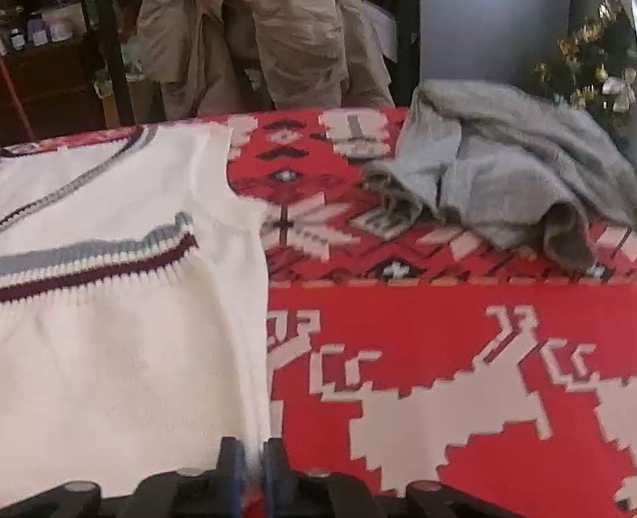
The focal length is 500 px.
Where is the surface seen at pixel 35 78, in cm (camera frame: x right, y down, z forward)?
(-99.1, -69.4, 153.7)

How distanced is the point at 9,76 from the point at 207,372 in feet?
5.868

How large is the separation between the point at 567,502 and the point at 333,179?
0.276 meters

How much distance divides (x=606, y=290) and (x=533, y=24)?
141.7 cm

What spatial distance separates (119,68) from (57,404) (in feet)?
5.075

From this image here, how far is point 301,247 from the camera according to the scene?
0.299 meters

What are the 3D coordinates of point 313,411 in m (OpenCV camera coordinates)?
(-0.001, 0.061, 0.197)

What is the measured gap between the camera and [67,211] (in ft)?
1.125

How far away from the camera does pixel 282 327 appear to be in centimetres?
24.0

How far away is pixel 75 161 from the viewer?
0.429 m

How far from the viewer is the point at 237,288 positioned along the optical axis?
0.247 metres

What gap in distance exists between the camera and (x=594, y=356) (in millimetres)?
219

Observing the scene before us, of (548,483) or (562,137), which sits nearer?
(548,483)

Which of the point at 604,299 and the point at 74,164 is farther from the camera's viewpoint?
the point at 74,164

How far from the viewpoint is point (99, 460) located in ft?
0.532

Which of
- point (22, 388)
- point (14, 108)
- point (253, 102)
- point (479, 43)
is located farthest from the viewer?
point (14, 108)

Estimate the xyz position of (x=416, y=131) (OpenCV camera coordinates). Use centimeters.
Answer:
(8.3, -10.7, 40.4)

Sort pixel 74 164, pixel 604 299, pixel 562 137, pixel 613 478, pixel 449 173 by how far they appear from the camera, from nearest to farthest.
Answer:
pixel 613 478, pixel 604 299, pixel 449 173, pixel 562 137, pixel 74 164

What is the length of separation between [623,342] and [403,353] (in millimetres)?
122

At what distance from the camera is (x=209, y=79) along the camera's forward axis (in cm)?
111.3

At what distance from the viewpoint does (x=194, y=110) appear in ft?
3.795

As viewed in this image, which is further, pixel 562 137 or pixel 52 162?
pixel 52 162

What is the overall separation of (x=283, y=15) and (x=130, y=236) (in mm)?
774
